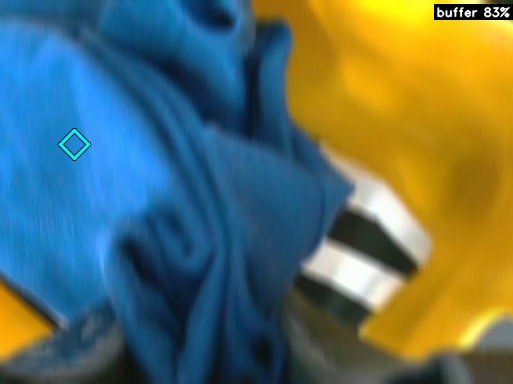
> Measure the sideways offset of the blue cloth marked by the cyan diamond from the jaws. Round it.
The horizontal offset in the image from the tool tip to the blue cloth marked by the cyan diamond is 4 centimetres left.
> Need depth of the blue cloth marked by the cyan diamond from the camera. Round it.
Judging by eye, the blue cloth marked by the cyan diamond is 13 centimetres from the camera.
